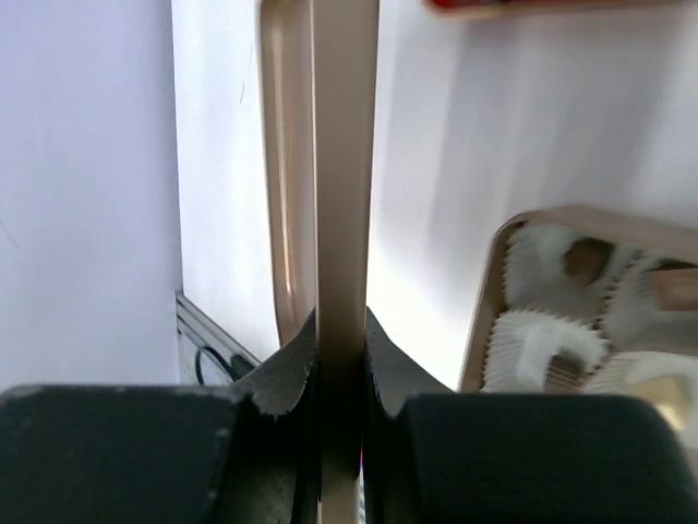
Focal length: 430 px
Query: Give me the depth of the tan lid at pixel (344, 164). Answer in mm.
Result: It's about 82mm away.
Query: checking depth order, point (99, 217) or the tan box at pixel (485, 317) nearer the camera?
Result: The tan box at pixel (485, 317) is nearer the lens.
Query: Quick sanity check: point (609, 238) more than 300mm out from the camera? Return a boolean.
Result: false
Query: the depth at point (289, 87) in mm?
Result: 244mm, roughly.
